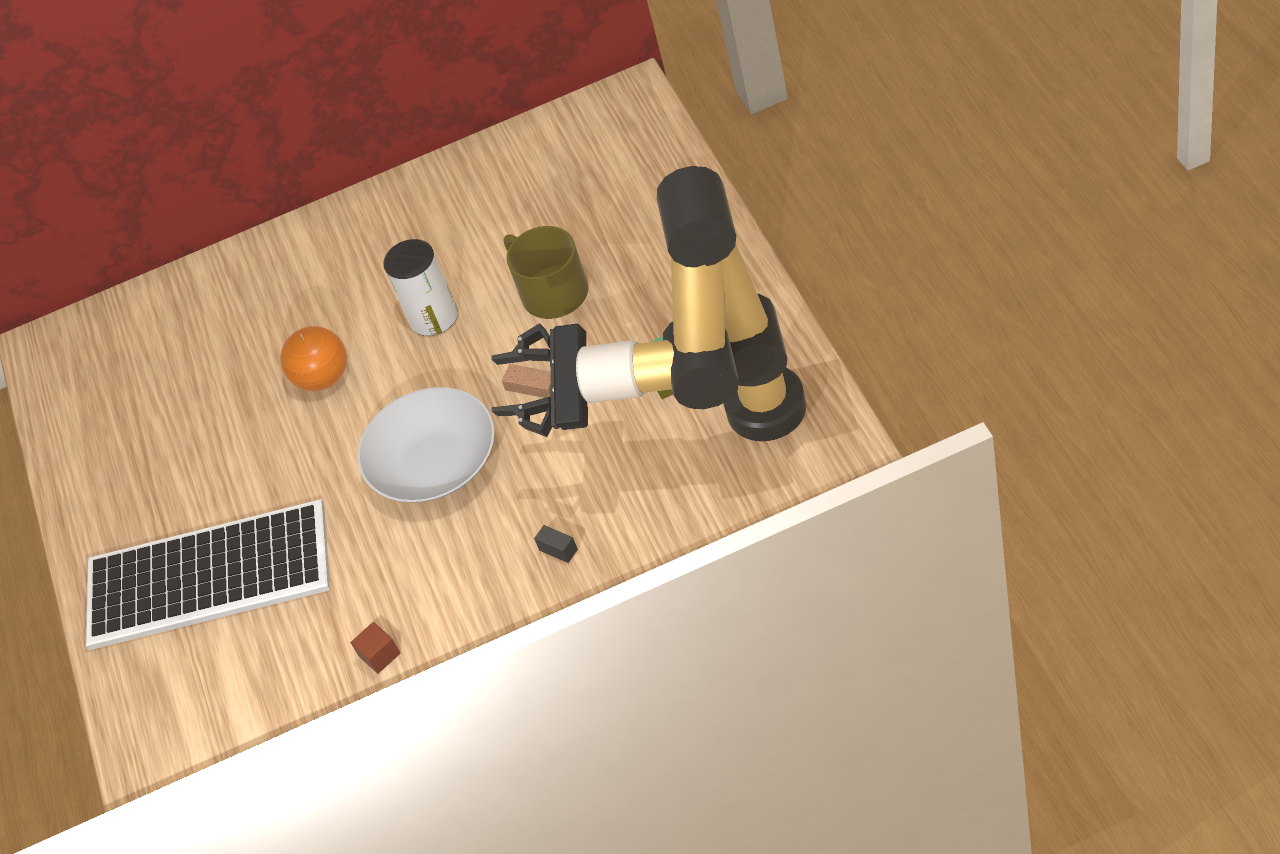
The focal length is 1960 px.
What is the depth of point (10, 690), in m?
3.476
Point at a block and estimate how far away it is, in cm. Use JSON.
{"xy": [556, 543], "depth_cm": 227.0}
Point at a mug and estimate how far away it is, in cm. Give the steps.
Pixel: (546, 271)
Edge pixels: (514, 282), (580, 260)
Apparent size = sqrt((580 - 514)**2 + (282 - 260)**2) = 70 px
Real size ~ 8.7 cm
Distance from the camera = focal length * real size / apparent size = 1960 * 8.7 / 70 = 243.6 cm
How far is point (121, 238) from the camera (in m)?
2.660
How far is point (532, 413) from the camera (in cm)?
223.5
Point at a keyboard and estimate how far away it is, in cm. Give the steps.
Pixel: (206, 574)
Edge pixels: (86, 604), (326, 544)
Apparent size = sqrt((326 - 86)**2 + (604 - 544)**2) = 247 px
Real size ~ 30.1 cm
Distance from the camera = focal length * real size / apparent size = 1960 * 30.1 / 247 = 238.9 cm
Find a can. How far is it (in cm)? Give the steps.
Pixel: (420, 287)
Edge pixels: (401, 242), (439, 333)
Apparent size = sqrt((439 - 401)**2 + (333 - 242)**2) = 99 px
Real size ~ 13.0 cm
Distance from the camera = focal length * real size / apparent size = 1960 * 13.0 / 99 = 257.4 cm
